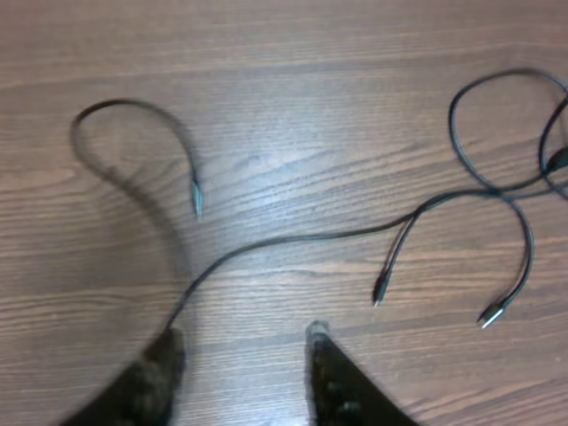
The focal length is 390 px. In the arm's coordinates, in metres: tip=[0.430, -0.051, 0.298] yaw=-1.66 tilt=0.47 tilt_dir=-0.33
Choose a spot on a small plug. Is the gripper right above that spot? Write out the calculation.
Small plug: pixel (491, 312)
Spot straight below the gripper: (213, 247)
Offset right in the image: about 0.313 m
Offset up in the image: about -0.074 m
Image right, in the arm's axes = (cos(yaw), sin(yaw)) = (cos(-1.66), sin(-1.66)) = (-0.089, -0.996)
Image up, in the arm's axes = (-sin(yaw), cos(yaw)) = (0.996, -0.089)
Move = offset right * image right + offset up * image up = 0.313 * (-0.089, -0.996) + (-0.074) * (0.996, -0.089) = (-0.102, -0.305) m
Goal = tip + move = (0.430, -0.051) + (-0.102, -0.305) = (0.328, -0.356) m
Length of the move = sqrt((-0.102)^2 + (-0.305)^2) = 0.322 m
Lined up (within 0.02 m)? 0.322 >= 0.02, so no
